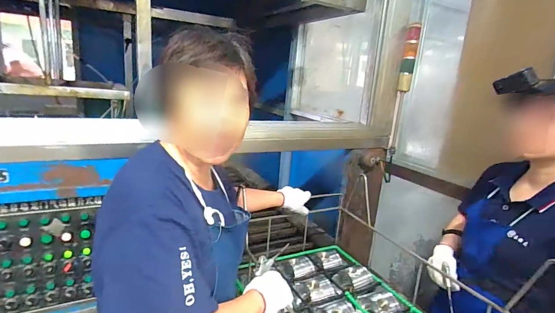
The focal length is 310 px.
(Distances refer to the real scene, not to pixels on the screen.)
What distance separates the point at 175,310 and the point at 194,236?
0.388 feet

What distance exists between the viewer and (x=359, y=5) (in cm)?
147.5

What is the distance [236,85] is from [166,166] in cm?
20.3

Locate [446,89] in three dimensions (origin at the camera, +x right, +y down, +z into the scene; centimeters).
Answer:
(84.3, -33.3, 156.9)

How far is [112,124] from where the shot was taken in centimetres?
107.9

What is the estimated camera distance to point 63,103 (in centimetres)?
229.1

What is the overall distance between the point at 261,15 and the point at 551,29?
146.3 cm

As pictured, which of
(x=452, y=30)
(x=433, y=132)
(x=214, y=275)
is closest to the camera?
(x=214, y=275)

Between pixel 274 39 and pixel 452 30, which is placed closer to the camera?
pixel 452 30

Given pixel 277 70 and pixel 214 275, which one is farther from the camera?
pixel 277 70

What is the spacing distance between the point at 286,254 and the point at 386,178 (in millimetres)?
594

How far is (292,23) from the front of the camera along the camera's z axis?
194.8cm

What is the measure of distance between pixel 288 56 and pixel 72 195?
5.038ft

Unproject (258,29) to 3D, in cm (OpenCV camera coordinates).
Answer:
(-12.3, -83.9, 207.8)

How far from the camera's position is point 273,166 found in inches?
89.95

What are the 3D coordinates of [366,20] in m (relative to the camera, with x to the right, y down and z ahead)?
(0.459, -0.700, 1.617)

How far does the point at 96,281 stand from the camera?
563 millimetres

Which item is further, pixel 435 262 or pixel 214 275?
pixel 435 262

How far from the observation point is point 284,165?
2232 mm

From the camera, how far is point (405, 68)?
1357mm

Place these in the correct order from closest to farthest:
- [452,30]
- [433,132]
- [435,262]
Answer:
1. [435,262]
2. [452,30]
3. [433,132]

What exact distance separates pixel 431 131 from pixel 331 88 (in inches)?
23.94

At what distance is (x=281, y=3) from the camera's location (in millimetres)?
1906
